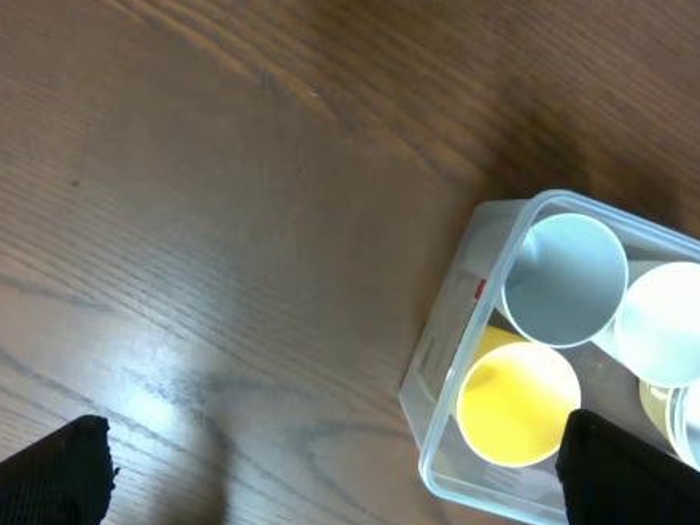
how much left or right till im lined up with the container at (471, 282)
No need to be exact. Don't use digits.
nine centimetres to the right

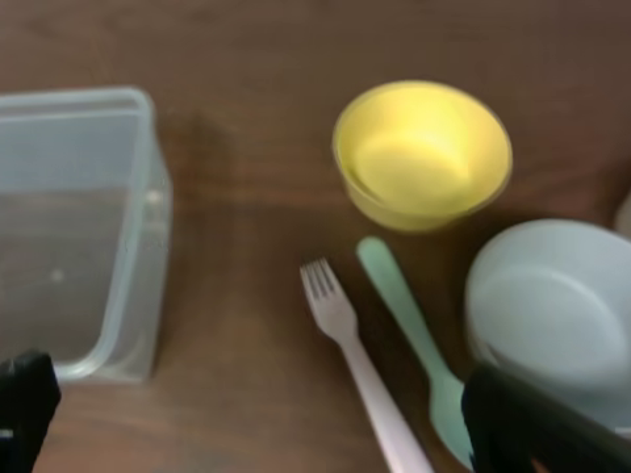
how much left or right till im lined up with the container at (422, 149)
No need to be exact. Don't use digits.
fourteen centimetres to the right

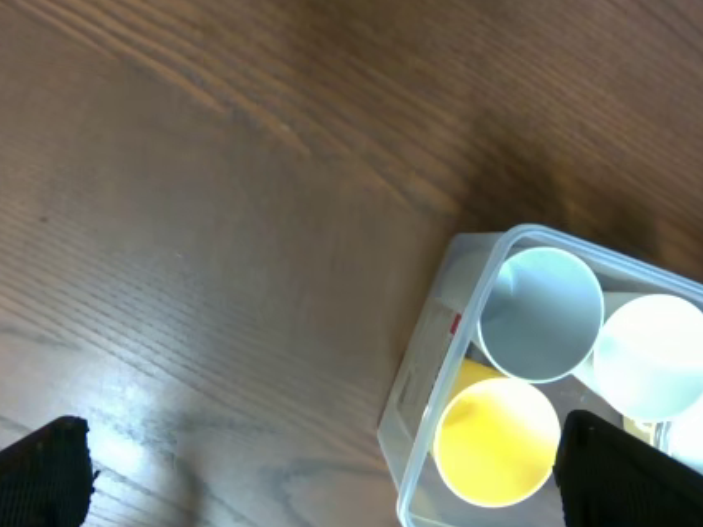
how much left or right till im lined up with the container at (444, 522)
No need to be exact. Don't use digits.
eight centimetres to the right

